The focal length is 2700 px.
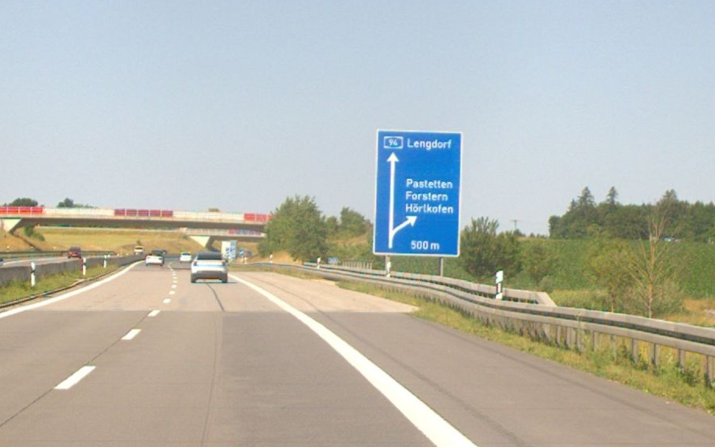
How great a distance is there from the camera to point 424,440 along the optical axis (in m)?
22.0

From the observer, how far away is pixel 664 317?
114ft

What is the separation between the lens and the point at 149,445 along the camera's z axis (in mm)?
20989

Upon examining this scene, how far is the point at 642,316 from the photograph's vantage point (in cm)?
3657

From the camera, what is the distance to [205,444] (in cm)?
2118

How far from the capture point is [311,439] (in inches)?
862

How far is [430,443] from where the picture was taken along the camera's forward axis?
21.4m

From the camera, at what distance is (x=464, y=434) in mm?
22673
